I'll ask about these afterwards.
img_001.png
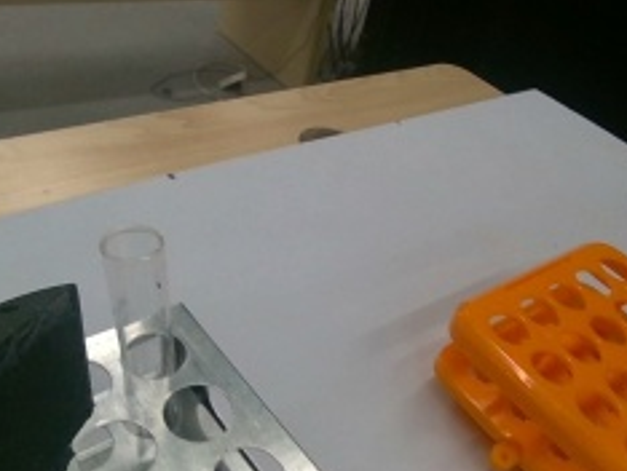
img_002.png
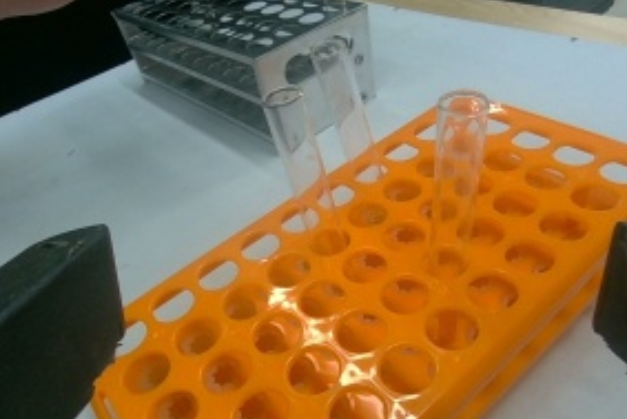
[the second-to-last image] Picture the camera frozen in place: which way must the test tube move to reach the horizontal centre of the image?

right

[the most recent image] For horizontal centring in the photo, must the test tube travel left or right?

left

